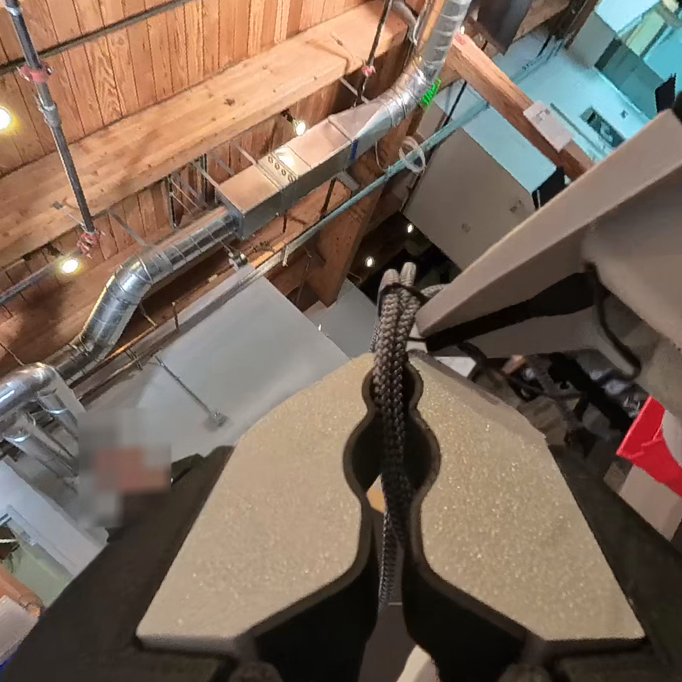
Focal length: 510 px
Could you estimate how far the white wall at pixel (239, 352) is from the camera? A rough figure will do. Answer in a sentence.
The depth is 5.1 metres.
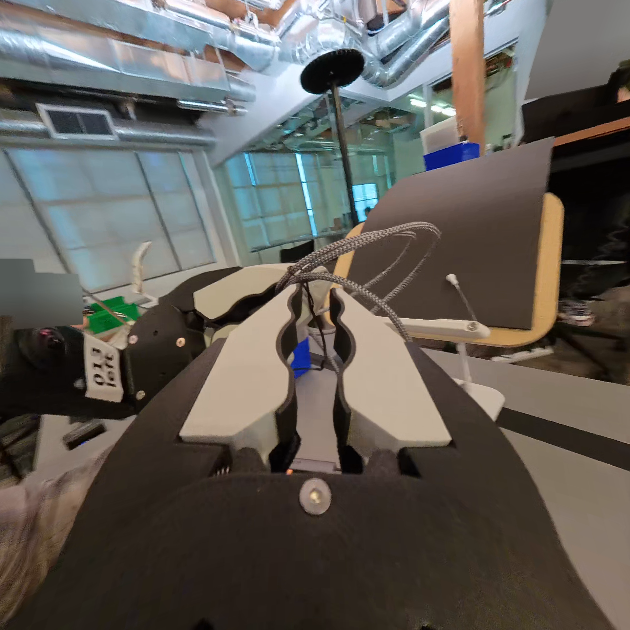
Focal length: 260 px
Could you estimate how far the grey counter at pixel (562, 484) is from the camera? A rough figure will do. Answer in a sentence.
The depth is 0.3 metres.
